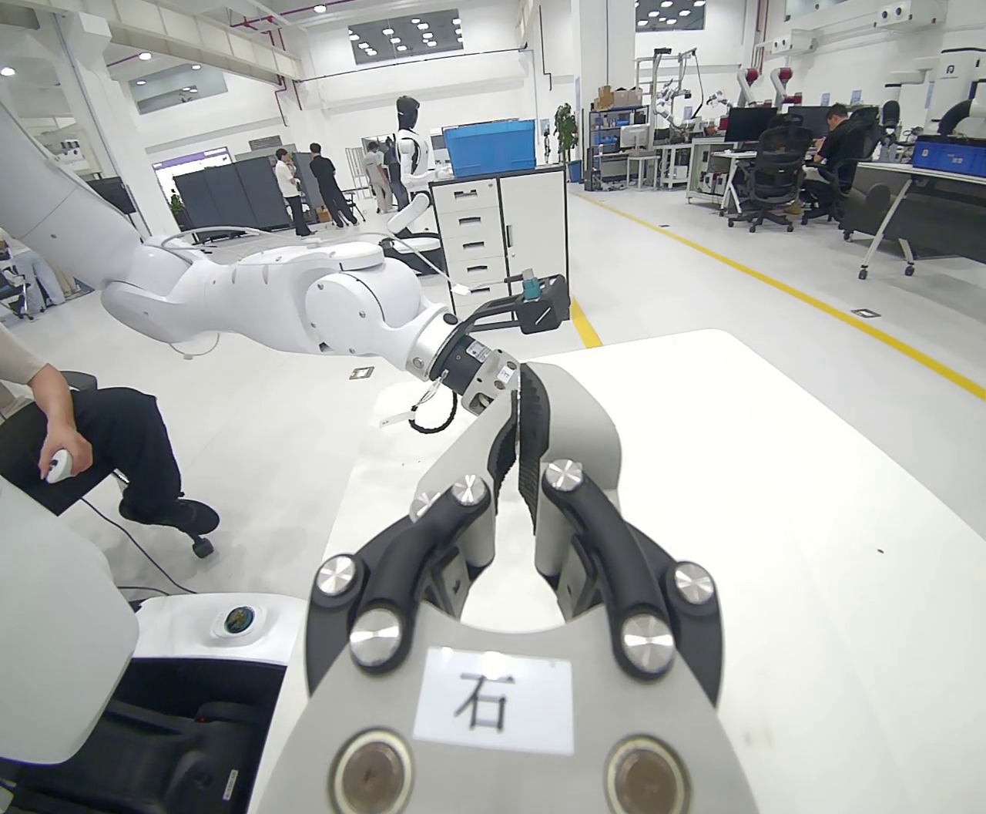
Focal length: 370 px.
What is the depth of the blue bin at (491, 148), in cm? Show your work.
Real span ≈ 48.9 cm
Opposite edges: (449, 153), (535, 142)
Span in the image = √((535 − 449)² + (153 − 142)²) = 87 px
Depth = focal length × real span ÷ span in the image = 370 × 48.9 ÷ 87 = 208.0 cm
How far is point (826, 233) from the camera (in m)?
3.58
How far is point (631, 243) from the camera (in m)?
3.92
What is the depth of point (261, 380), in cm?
234.0
